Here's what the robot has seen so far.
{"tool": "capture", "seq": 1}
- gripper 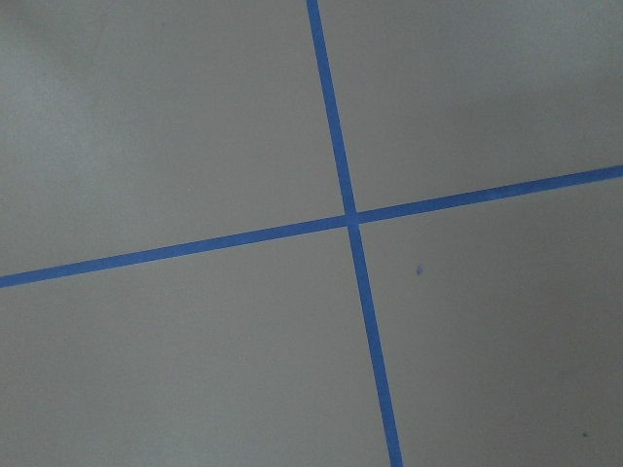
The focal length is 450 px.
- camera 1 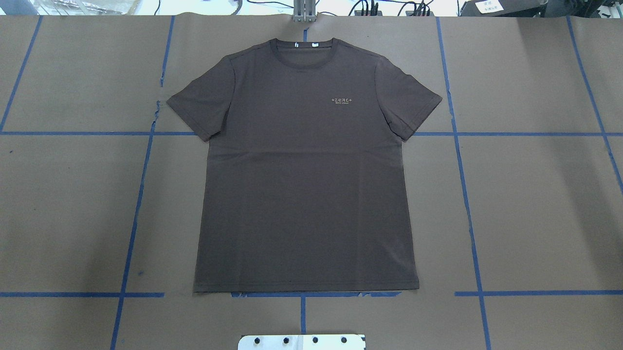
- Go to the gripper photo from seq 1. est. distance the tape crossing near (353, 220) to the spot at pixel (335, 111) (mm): 98
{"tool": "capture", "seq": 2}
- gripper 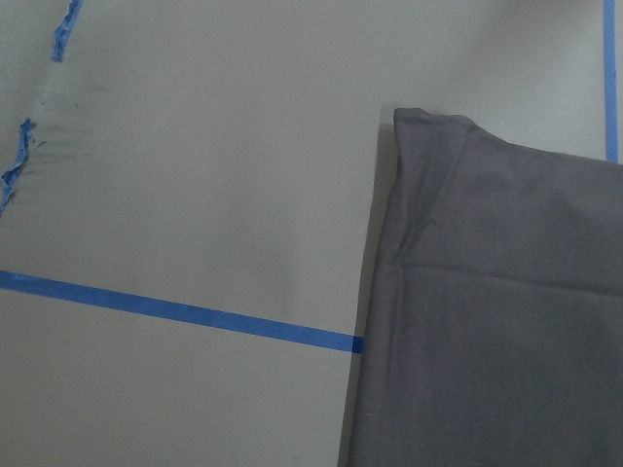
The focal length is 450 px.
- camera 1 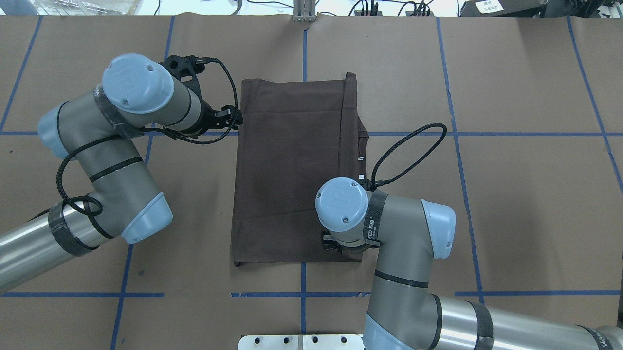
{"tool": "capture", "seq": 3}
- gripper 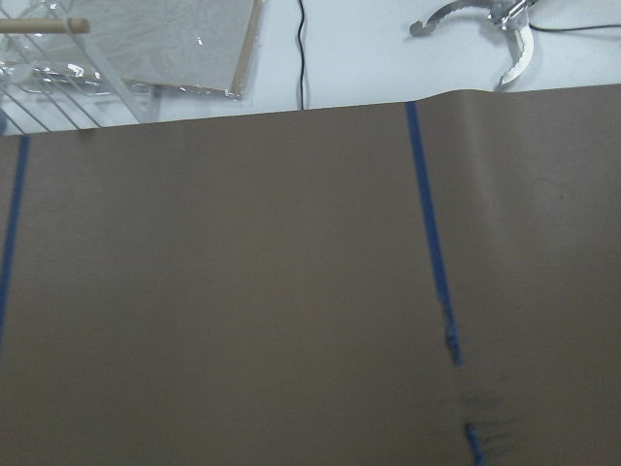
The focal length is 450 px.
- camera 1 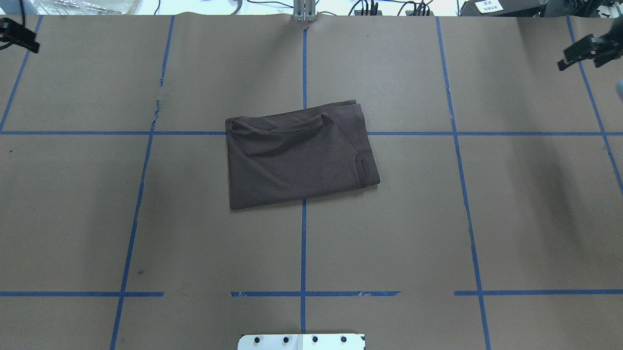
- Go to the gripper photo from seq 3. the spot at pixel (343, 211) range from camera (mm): 421
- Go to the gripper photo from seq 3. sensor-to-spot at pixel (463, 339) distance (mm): 375
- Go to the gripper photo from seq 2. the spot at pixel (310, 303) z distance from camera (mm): 277
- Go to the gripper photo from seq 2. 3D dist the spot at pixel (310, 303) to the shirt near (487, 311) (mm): 113
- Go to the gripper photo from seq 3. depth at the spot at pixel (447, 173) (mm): 424
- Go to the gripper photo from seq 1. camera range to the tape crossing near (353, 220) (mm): 390
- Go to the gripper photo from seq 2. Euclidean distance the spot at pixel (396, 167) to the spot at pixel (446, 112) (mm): 59
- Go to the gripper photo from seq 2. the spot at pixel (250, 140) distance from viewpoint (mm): 300
